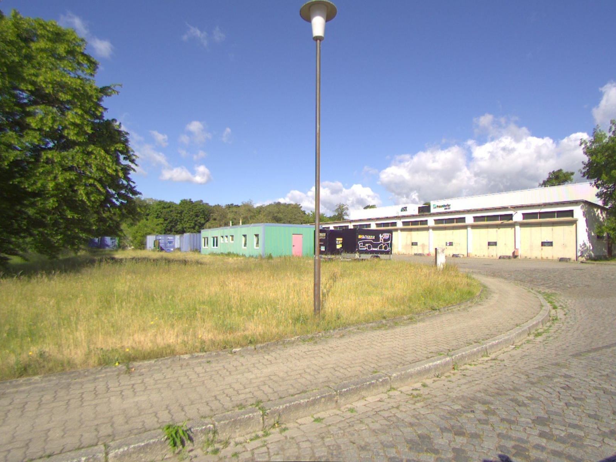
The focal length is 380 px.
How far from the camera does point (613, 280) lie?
50.6ft

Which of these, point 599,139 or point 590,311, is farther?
point 599,139

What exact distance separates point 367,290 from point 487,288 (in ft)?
16.5

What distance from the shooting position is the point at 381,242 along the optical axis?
2571 centimetres

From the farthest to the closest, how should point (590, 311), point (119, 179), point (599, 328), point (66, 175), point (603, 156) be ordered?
1. point (603, 156)
2. point (119, 179)
3. point (66, 175)
4. point (590, 311)
5. point (599, 328)

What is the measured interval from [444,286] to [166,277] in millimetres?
8015

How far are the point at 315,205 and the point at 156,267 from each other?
852 centimetres

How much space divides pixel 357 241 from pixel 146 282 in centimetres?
1648

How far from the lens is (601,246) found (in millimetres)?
39154

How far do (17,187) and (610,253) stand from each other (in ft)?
165

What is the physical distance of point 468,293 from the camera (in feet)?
33.0

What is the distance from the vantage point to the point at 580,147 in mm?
38315

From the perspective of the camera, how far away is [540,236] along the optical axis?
131ft

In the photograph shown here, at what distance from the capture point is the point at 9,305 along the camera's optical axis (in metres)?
6.51

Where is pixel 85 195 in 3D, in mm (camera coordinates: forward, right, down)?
(12902, -7652, -1166)

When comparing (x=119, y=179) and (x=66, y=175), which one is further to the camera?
(x=119, y=179)

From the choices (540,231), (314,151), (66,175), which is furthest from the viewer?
(540,231)

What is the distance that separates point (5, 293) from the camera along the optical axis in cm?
656

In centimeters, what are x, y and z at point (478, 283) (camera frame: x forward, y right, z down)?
(1255, 561, 165)

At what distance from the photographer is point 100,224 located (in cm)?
1685

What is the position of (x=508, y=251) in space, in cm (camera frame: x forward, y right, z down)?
(4280, 2239, 217)

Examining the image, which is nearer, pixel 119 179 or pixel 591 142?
pixel 119 179

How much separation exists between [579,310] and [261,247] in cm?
2427
